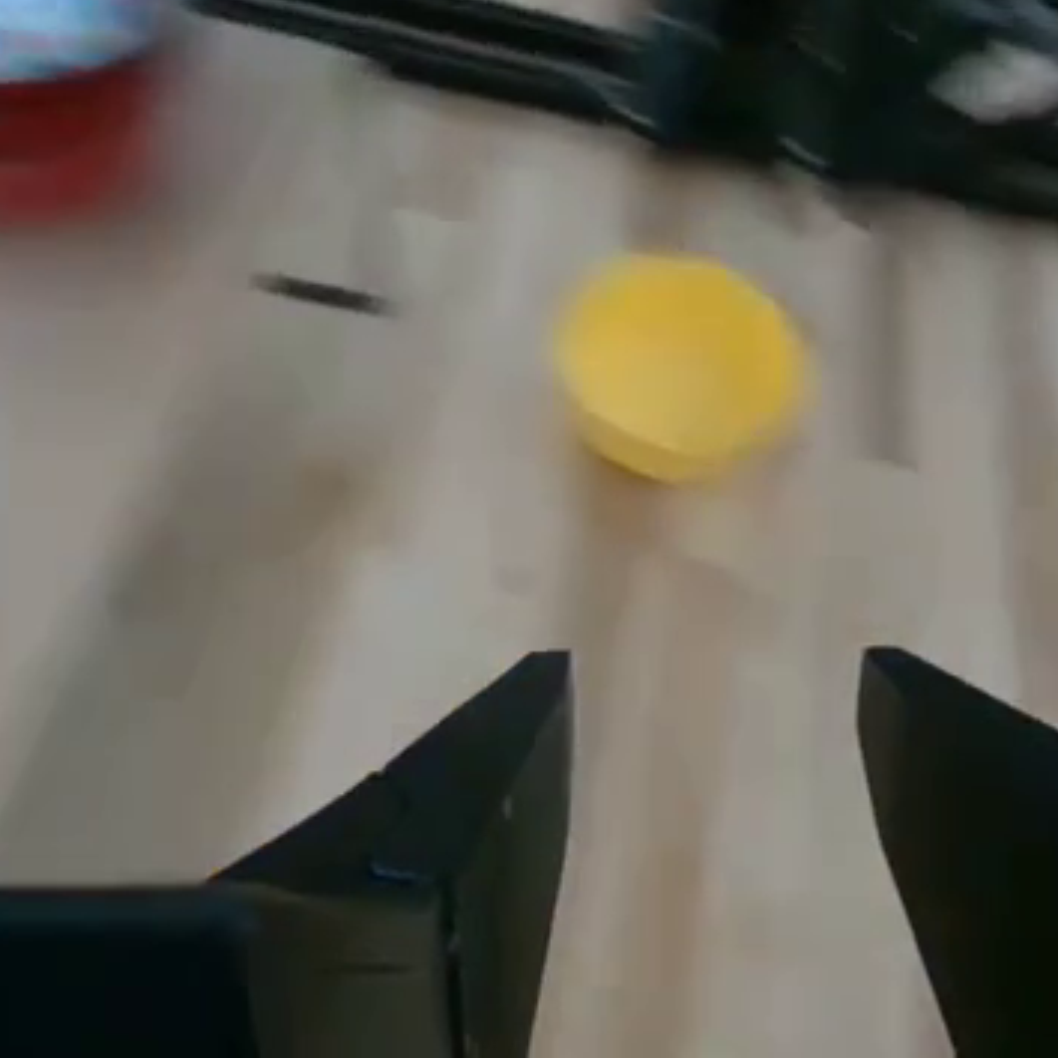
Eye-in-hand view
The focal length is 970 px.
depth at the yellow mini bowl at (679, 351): 511 mm
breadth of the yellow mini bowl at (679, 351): 119 mm
